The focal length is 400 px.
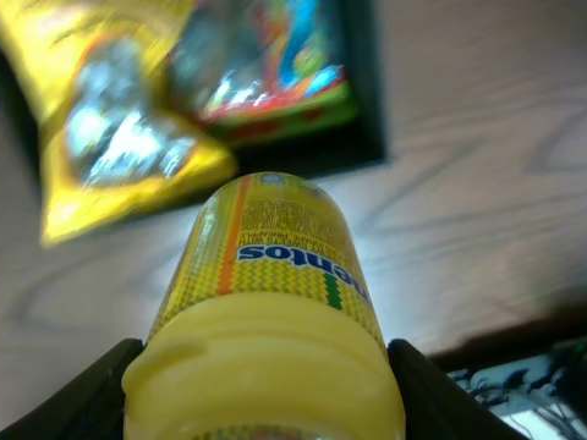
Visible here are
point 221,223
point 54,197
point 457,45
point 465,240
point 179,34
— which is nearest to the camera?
point 221,223

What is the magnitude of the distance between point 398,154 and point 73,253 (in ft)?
0.87

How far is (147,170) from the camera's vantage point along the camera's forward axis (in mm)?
214

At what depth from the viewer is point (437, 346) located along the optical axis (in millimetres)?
391

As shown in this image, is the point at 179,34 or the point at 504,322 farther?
the point at 504,322

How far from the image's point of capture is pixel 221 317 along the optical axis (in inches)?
2.81

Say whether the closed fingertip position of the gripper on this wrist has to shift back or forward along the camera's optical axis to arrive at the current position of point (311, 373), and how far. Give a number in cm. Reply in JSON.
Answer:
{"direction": "back", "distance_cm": 2.9}

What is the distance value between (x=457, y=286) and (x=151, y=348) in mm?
340

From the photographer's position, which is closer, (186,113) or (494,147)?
(186,113)

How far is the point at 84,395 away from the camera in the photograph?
0.211 ft

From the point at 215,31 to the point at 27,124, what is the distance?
118 mm

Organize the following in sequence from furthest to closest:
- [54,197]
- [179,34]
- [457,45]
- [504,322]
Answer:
[504,322]
[457,45]
[179,34]
[54,197]

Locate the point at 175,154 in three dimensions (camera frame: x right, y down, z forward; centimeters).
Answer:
(-6.7, -3.7, 21.8)

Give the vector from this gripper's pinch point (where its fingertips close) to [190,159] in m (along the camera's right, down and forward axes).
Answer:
(-0.050, -0.068, 0.128)

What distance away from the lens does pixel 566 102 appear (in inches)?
12.12

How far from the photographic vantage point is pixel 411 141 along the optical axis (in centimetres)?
30.4

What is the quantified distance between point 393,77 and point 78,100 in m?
0.20

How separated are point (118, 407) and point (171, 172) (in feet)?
0.53

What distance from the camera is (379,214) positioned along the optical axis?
1.068 feet

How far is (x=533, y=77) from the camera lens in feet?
0.98

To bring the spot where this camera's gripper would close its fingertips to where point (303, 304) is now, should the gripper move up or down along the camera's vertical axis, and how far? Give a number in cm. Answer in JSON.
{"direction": "up", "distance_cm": 1.8}

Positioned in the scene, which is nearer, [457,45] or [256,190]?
[256,190]

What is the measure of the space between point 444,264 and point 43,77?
0.32 m

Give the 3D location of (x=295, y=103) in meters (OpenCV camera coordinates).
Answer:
(0.001, -0.074, 0.251)

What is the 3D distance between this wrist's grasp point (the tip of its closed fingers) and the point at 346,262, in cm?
3.2

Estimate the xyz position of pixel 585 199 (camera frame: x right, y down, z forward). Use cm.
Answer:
(23.8, -1.7, 34.5)

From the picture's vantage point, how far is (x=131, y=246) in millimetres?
308
